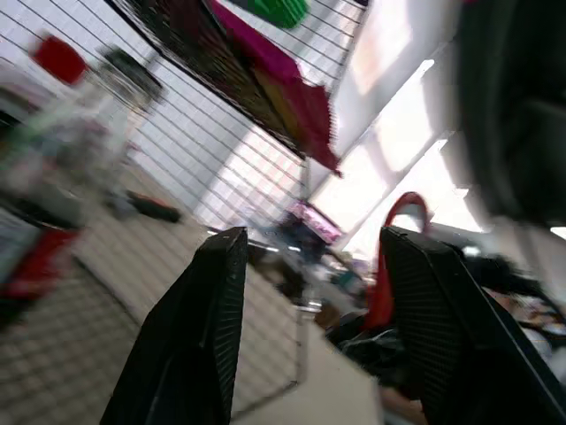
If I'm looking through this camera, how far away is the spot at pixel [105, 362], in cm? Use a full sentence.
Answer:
Along the camera's viewing axis, the spot at pixel [105, 362] is 24.1 centimeters out.
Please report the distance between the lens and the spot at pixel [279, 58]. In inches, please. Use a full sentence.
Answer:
The spot at pixel [279, 58] appears at a camera distance of 6.1 inches.
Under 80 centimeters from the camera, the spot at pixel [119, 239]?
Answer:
Yes
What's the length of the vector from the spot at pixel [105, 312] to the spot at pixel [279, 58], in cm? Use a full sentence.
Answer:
The distance of the spot at pixel [105, 312] from the spot at pixel [279, 58] is about 24.5 centimeters.
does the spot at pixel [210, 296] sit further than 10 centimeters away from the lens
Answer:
No
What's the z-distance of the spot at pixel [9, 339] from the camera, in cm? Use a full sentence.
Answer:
The depth of the spot at pixel [9, 339] is 20.7 centimeters.
